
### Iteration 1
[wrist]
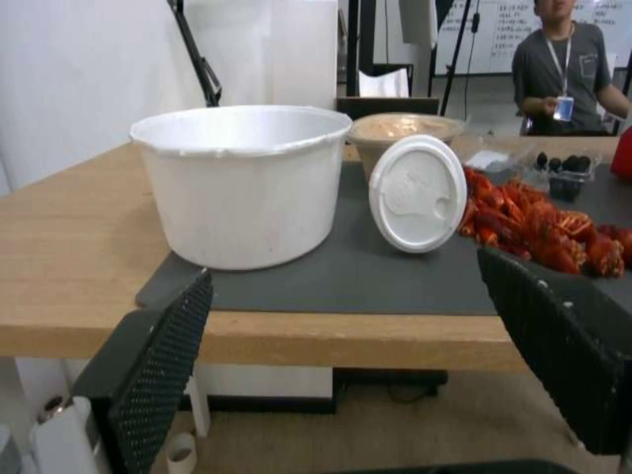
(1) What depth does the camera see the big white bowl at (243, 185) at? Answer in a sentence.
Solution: The depth is 27.2 cm.
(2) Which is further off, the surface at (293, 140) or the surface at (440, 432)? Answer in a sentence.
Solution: The surface at (440, 432) is the more distant one.
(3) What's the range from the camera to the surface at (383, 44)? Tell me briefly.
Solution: Looks like 243.4 cm.
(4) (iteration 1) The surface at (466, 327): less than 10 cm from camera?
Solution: No.

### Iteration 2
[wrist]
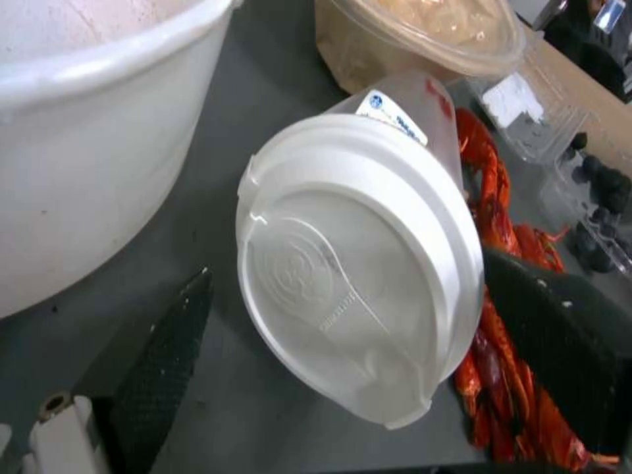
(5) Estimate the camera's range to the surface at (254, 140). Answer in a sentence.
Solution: That's 19.4 cm.
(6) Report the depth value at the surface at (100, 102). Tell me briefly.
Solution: About 6.8 cm.
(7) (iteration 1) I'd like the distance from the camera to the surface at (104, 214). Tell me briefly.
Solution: Somewhere near 43.6 cm.
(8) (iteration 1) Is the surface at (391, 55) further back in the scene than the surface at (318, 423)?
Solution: Yes.
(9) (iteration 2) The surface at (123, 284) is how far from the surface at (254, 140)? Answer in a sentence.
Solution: My estimate is 9.5 cm.
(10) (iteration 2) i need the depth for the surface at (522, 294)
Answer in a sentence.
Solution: It's roughly 9.5 cm from the lens.
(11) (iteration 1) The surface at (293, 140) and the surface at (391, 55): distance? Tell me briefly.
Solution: ~231.0 cm
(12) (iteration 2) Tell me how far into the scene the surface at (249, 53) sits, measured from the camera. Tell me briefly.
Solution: 22.4 cm, roughly.
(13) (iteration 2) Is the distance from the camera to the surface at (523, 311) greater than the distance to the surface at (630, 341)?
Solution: Yes.
